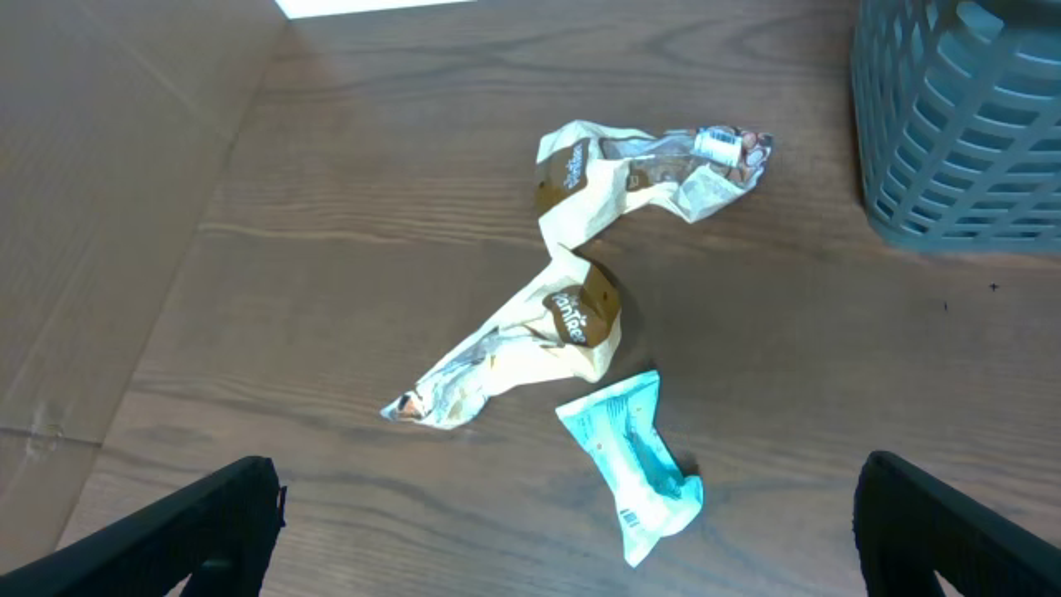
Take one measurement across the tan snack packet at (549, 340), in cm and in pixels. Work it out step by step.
Actual size ≈ 17.5 cm
Edge pixels: (455, 427), (610, 285)
Size in pixels = √((610 - 455)² + (427 - 285)²) = 210 px
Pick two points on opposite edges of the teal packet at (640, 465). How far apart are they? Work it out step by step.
Actual size ≈ 11.3 cm
Edge pixels: (605, 389), (672, 533)
Size in pixels = √((672 - 605)² + (533 - 389)²) = 159 px
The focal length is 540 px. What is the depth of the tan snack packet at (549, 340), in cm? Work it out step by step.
Depth = focal length × actual size / size in pixels = 540 × 17.5 / 210 = 45.0 cm
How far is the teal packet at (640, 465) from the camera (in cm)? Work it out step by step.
Depth = focal length × actual size / size in pixels = 540 × 11.3 / 159 = 38.4 cm
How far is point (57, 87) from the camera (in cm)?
50.5
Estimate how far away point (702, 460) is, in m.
0.414
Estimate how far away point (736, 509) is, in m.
0.396
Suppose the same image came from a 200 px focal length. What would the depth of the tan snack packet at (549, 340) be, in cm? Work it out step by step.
Depth = focal length × actual size / size in pixels = 200 × 17.5 / 210 = 16.7 cm
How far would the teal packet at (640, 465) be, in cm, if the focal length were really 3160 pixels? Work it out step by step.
Depth = focal length × actual size / size in pixels = 3160 × 11.3 / 159 = 224.6 cm
